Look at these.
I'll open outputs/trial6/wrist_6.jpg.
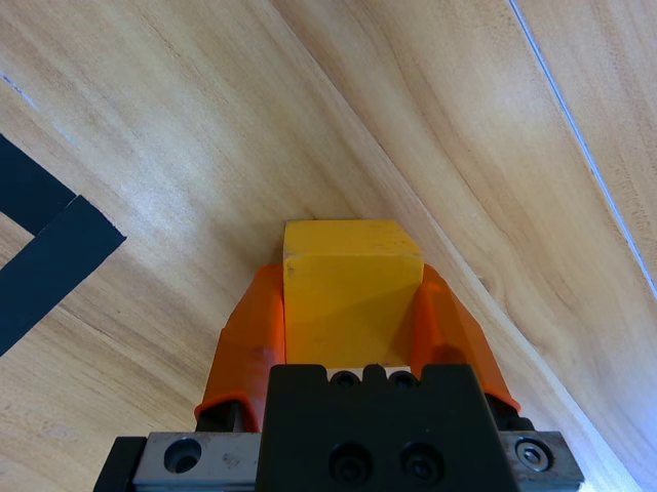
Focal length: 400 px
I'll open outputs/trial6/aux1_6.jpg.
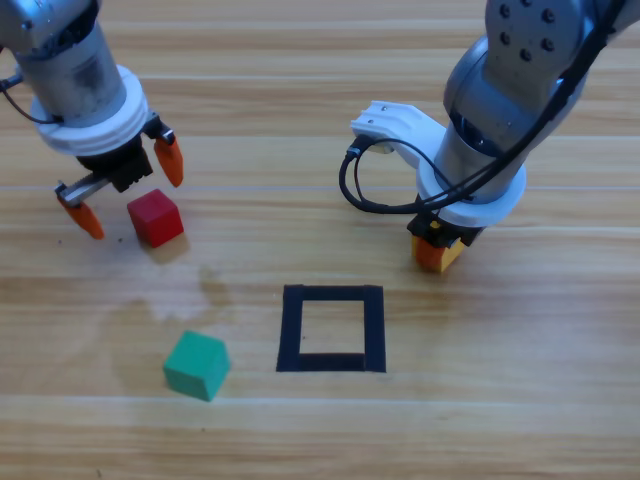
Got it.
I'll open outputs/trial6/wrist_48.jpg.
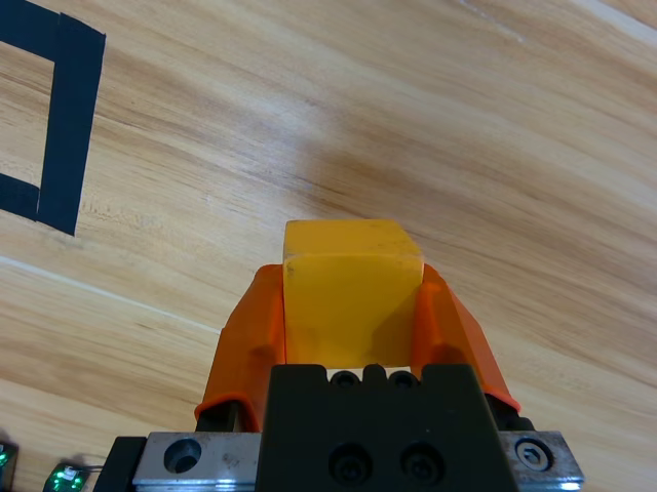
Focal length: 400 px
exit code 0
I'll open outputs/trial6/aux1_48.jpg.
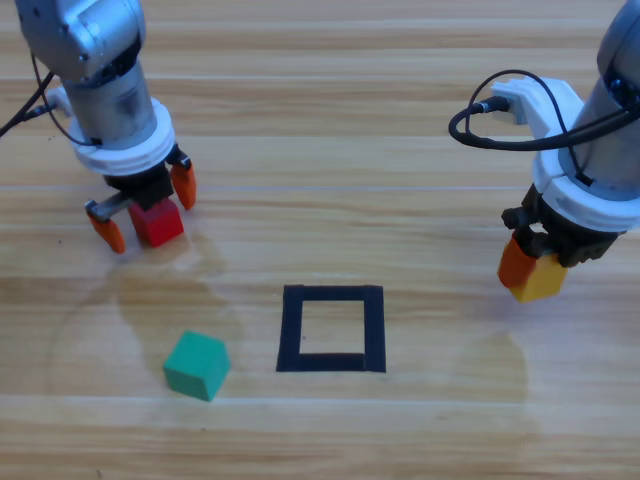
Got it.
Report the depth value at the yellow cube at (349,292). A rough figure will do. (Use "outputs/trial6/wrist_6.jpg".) 12 cm
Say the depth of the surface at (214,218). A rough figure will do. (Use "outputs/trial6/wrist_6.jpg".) 14 cm
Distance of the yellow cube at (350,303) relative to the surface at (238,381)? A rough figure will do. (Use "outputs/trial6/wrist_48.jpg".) 5 cm
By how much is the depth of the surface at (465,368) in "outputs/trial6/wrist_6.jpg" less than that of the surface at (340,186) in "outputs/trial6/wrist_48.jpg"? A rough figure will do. 12 cm
